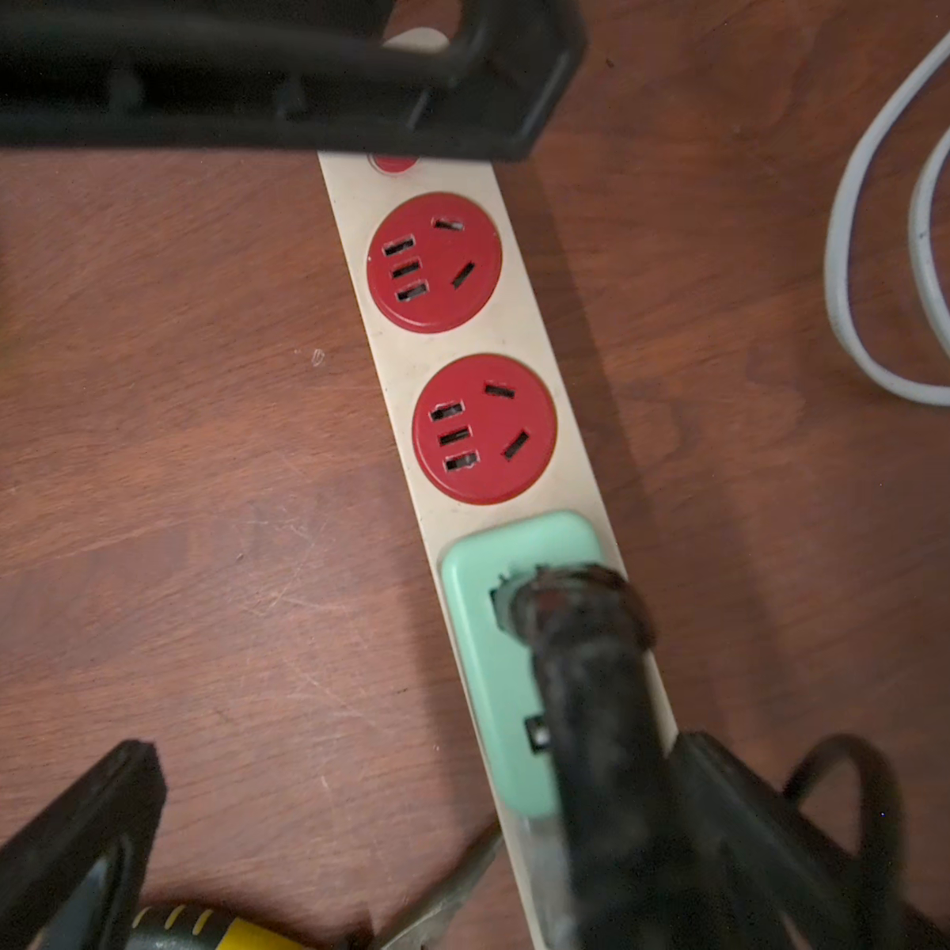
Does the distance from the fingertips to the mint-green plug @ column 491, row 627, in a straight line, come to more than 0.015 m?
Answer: Yes.
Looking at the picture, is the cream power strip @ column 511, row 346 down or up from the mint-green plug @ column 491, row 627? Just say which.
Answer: up
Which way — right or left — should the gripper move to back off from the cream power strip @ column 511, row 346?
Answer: left
